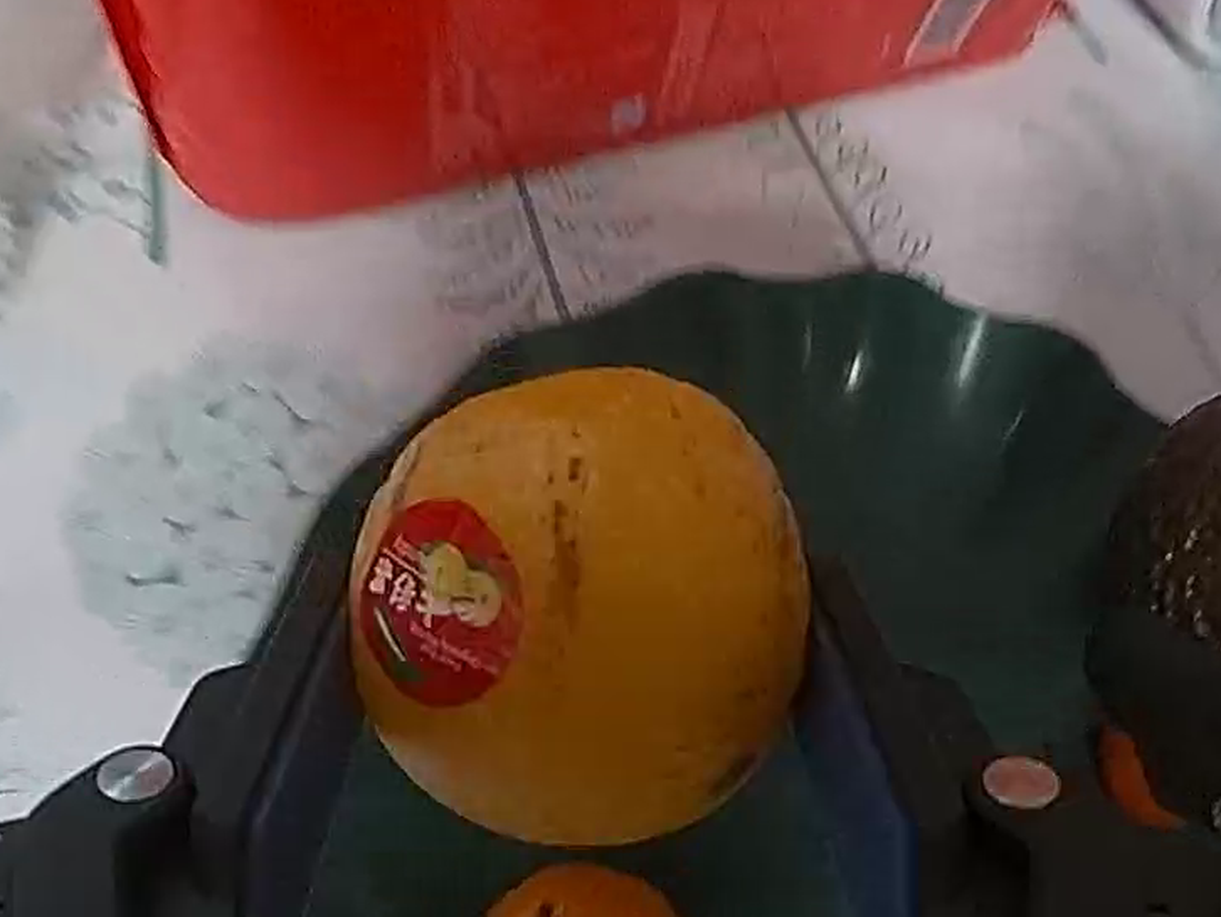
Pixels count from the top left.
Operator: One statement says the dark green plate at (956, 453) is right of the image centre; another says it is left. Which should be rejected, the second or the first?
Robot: the second
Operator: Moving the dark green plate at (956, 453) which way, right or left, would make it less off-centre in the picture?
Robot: left
